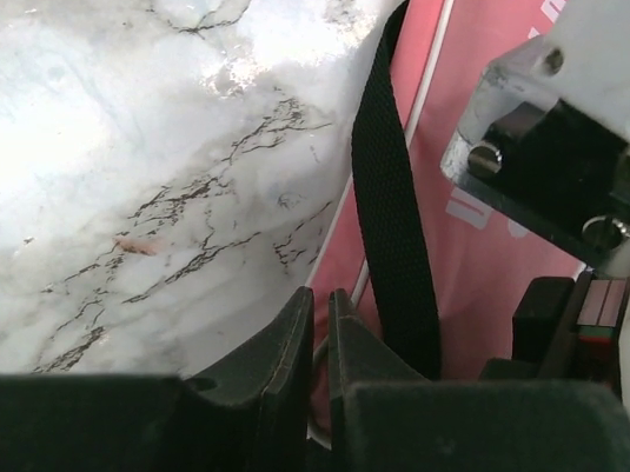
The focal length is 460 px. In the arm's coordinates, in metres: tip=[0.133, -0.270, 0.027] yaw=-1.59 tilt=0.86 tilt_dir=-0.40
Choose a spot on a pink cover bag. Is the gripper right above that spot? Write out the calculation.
Pink cover bag: pixel (477, 4)
Spot straight below the gripper: (309, 293)
Gap right in the picture ≈ 0.055 m
Gap up in the picture ≈ 0.098 m
Picture right, in the arm's axes = (cos(yaw), sin(yaw)) = (cos(-1.59), sin(-1.59)) = (-0.019, -1.000)
Picture up, in the arm's axes = (-sin(yaw), cos(yaw)) = (1.000, -0.019)
Move = gap right × picture right + gap up × picture up = 0.055 × (-0.019, -1.000) + 0.098 × (1.000, -0.019) = (0.097, -0.057) m
Goal = tip + move = (0.133, -0.270) + (0.097, -0.057) = (0.230, -0.327) m
Distance to move = √(0.097² + (-0.057)²) = 0.113 m
Lined up (within 0.02 m)? 0.113 ≥ 0.02, so no
